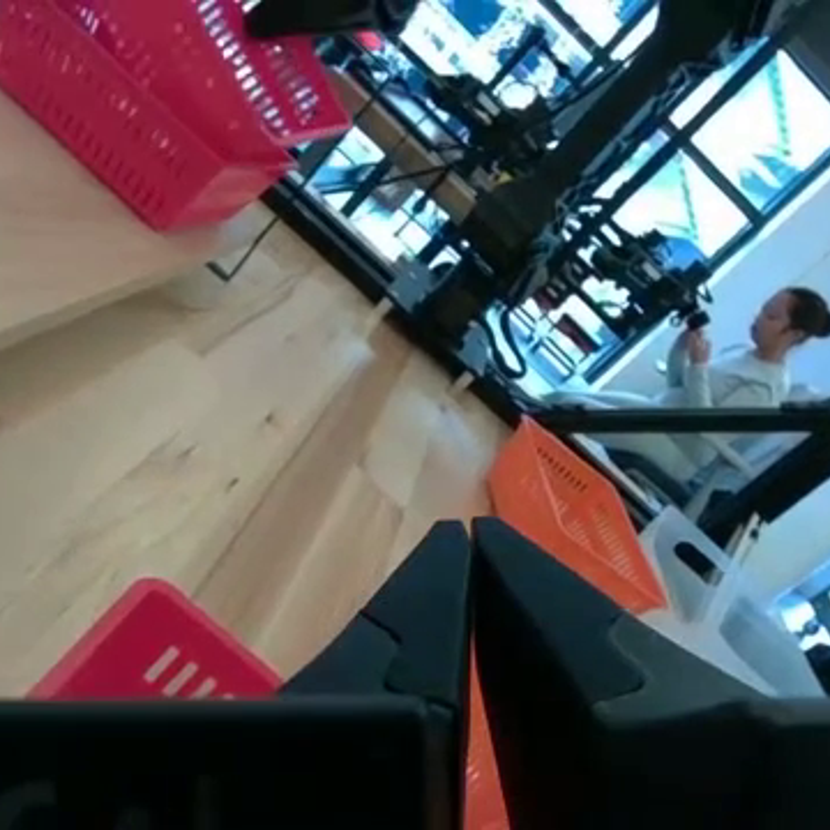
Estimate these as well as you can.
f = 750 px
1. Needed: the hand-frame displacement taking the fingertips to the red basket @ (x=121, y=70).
left: 15.2 cm / up: 9.5 cm / forward: 31.8 cm
